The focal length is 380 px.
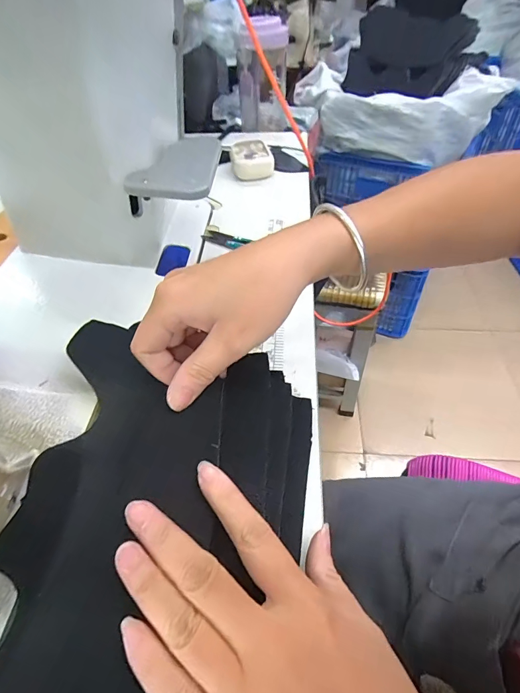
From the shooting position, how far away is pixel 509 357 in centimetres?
134.3

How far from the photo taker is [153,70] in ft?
1.48

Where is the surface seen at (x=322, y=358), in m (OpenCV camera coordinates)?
(0.156, 0.031, 0.957)

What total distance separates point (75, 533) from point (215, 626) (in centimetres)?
8.7

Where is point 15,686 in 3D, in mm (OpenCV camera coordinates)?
(-97, 134, 150)

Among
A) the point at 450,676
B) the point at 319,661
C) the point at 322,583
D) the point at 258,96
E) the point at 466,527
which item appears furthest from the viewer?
the point at 258,96

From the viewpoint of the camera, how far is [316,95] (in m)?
1.00

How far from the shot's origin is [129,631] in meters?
0.15

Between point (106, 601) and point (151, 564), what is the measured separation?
0.03m

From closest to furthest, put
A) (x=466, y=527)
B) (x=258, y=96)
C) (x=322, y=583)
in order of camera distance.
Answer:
(x=322, y=583) < (x=466, y=527) < (x=258, y=96)

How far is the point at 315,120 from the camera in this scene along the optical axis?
77.8 centimetres

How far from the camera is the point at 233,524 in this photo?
0.588ft

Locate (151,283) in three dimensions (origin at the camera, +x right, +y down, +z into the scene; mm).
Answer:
(-106, -61, 371)

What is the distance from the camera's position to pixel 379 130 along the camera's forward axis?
0.91 meters

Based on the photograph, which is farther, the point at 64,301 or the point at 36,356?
the point at 64,301

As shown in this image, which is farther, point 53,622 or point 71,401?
point 71,401

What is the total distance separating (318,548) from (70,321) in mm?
259

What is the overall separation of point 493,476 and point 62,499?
55.1 centimetres

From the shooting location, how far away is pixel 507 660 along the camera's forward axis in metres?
0.24

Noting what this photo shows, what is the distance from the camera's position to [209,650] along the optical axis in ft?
0.48

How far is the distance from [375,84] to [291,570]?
4.202ft

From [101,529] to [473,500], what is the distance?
379 mm

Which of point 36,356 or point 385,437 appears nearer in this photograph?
point 36,356
